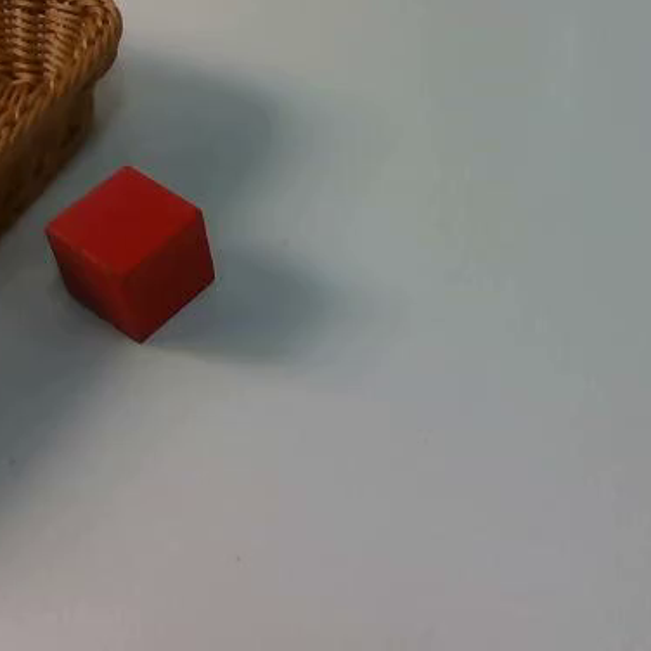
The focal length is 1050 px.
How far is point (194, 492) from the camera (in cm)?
43.0
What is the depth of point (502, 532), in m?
0.42
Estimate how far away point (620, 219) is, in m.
0.53
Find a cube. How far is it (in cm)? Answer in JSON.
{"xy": [130, 244], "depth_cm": 45.6}
